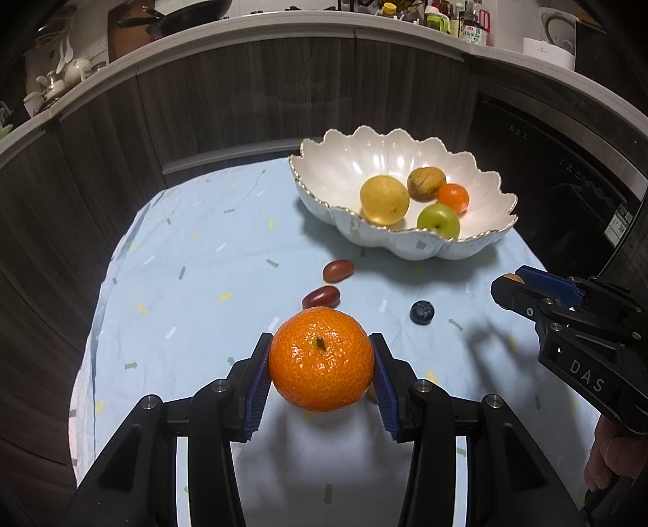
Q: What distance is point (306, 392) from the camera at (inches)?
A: 3.4
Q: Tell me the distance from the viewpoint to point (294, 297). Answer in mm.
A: 223
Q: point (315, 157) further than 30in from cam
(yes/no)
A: no
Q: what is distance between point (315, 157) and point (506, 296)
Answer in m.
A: 0.286
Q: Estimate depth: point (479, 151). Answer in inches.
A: 23.7
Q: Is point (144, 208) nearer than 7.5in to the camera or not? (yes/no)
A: no
